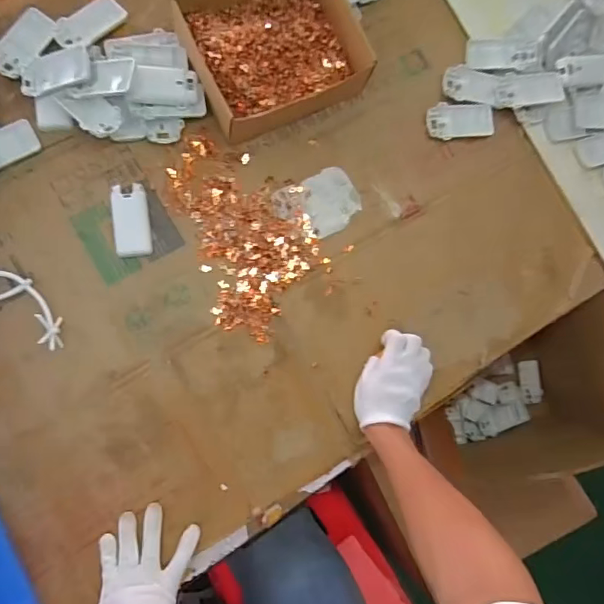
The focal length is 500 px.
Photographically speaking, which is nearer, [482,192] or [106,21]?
[106,21]

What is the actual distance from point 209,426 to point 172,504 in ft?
0.338

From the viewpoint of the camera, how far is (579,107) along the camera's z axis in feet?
2.463

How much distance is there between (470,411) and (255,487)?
1.949ft

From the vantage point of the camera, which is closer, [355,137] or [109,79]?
[109,79]

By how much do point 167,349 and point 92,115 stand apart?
0.991 ft

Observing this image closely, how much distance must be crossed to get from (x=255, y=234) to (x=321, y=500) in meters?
0.699

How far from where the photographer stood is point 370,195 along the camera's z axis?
2.283ft

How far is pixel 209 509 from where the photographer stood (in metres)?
0.601

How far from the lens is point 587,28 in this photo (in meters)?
0.758

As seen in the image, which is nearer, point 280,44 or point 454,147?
point 280,44

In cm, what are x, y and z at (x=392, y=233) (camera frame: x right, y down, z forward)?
(12.1, -9.2, 69.7)

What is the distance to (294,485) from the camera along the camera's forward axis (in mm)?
624

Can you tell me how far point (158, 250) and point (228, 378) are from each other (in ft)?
0.604

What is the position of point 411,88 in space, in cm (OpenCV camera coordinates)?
(15.1, -29.7, 72.3)

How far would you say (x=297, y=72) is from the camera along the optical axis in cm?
65.9

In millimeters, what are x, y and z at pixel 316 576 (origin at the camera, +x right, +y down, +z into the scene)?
(17, 343, 615)

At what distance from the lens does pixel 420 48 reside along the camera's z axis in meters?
0.734

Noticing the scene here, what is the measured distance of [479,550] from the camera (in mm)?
405

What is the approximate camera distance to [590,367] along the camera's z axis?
0.978 meters

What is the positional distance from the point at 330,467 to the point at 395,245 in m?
0.309
